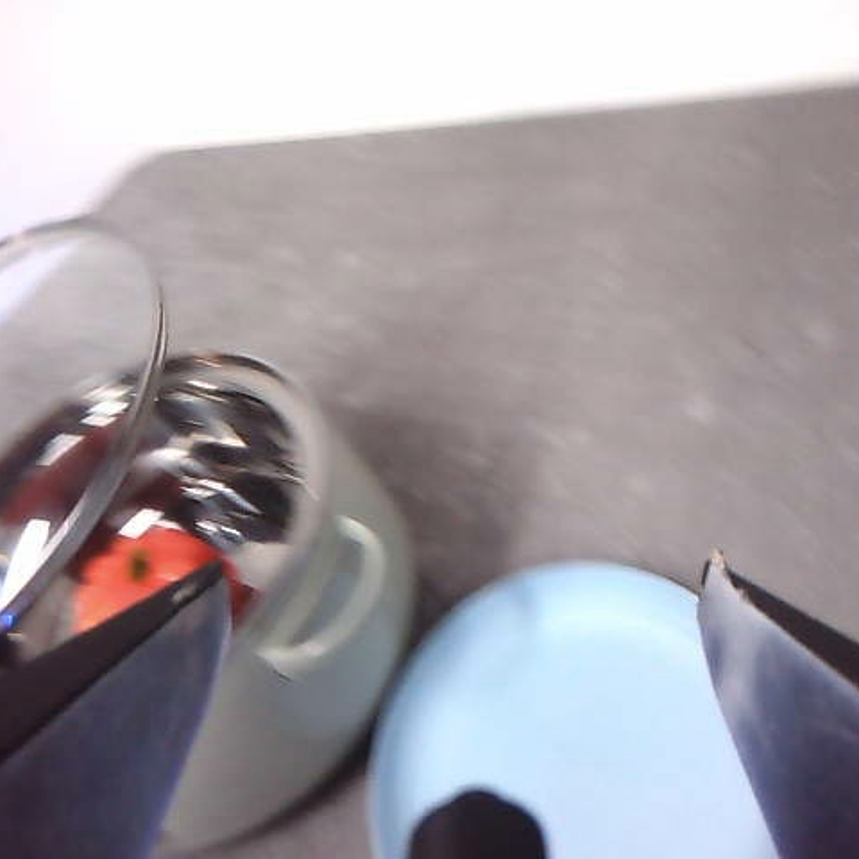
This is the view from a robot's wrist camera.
> how much distance between gripper fingers and the blue plate at (569, 716)
Round it. Say it as you would aloud.
Thirty centimetres
> How far above or below the gripper's pointing line does the open steamer at (299, 591) sit in the in-hand camera? Round it. Say it as you would aloud.
Down: twelve centimetres
> Quick one: depth of the lid at (20, 432)? Round it. Say it as you would aloud.
Forty-six centimetres
> If the end effector travels 44 centimetres straight along where it's pointed, does it stop short of the pumpkin at (140, 571)? Return a boolean.
False
> Measure the sideways offset of the lid at (20, 432) from the jaws. Round it. Say it as you would aloud.
Left: twenty-five centimetres
> What's the along-axis gap between the gripper tips and the open steamer at (299, 591)? Round it. Say it as you would aloud.
Nineteen centimetres
> Please report the left/right offset of the open steamer at (299, 591) from the gripper. Round it. Say it as you would aloud.
Left: seven centimetres
